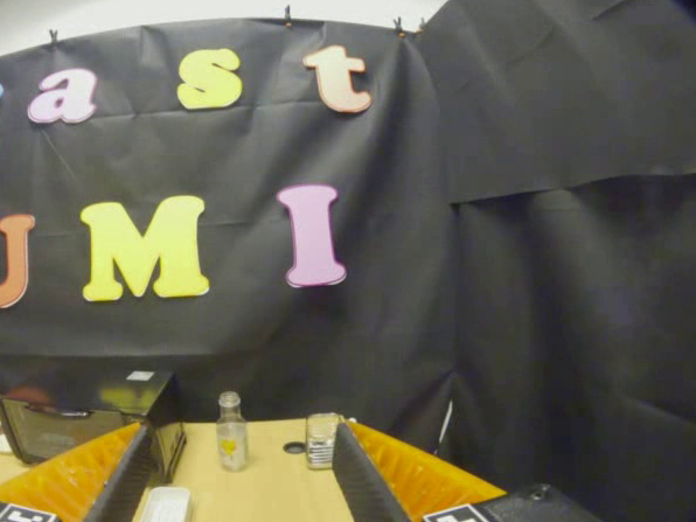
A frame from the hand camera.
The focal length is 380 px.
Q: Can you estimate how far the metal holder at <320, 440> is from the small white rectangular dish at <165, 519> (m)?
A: Roughly 0.355 m
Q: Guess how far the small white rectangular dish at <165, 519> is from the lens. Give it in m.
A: Roughly 0.405 m
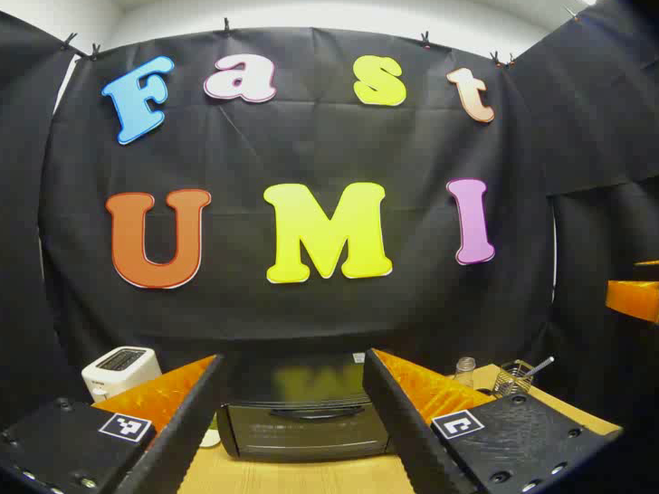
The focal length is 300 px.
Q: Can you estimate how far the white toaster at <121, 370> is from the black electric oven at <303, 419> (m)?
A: Roughly 0.402 m
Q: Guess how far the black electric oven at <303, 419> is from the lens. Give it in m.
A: Roughly 0.339 m
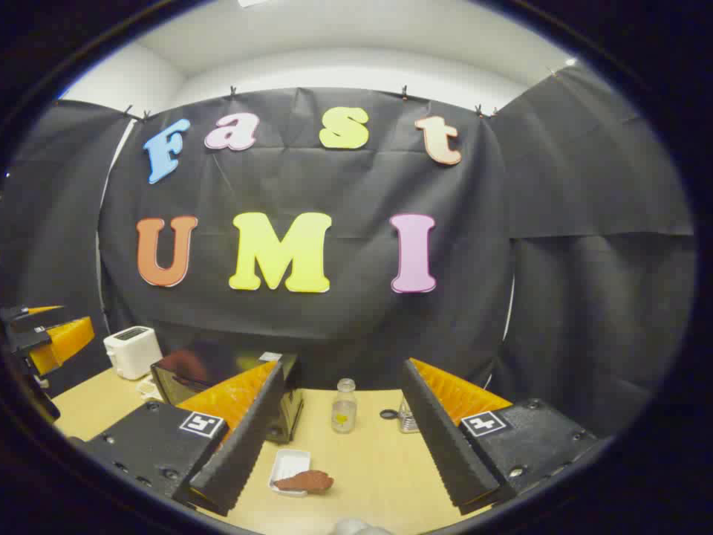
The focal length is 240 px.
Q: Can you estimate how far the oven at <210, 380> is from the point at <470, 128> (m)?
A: Roughly 1.413 m
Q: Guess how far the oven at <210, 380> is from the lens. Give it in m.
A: Roughly 0.390 m
